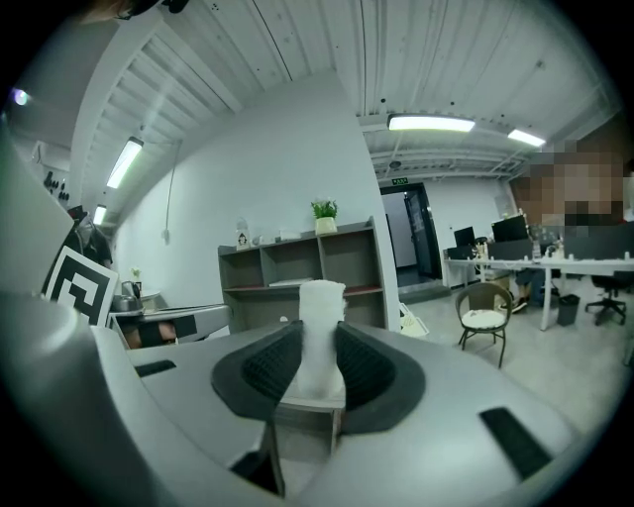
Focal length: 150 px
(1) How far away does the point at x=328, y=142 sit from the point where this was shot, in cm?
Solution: 80.8 centimetres
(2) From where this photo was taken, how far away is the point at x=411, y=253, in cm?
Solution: 357.6 centimetres
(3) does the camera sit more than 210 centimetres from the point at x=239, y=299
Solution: nope
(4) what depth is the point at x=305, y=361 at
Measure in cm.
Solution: 10.7 centimetres
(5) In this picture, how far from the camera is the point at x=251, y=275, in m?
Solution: 0.869 metres
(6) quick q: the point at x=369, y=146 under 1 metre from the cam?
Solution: nope
